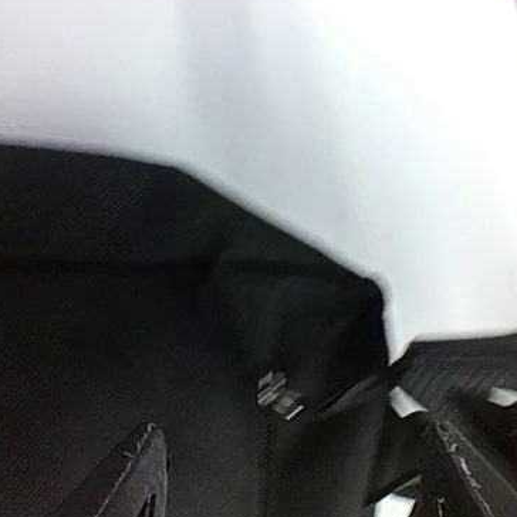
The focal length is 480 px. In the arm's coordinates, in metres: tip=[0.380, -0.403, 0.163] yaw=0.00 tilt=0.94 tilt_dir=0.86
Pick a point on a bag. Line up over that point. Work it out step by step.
Bag: at (105, 360)
Spot straight below the gripper: (160, 392)
Offset right in the image ≈ -0.018 m
Offset up in the image ≈ 0.011 m
Image right, in the arm's axes = (cos(yaw), sin(yaw)) = (cos(0.00), sin(0.00)) = (1.000, 0.000)
Image up, in the arm's axes = (-sin(yaw), cos(yaw)) = (0.000, 1.000)
Move = offset right × image right + offset up × image up = -0.018 × (1.000, 0.000) + 0.011 × (0.000, 1.000) = (-0.018, 0.011) m
Target = tip + move = (0.380, -0.403) + (-0.018, 0.011) = (0.362, -0.392) m
Distance to move = √((-0.018)² + 0.011²) = 0.021 m
Lined up already (within 0.02 m)? 0.021 ≥ 0.02, so no
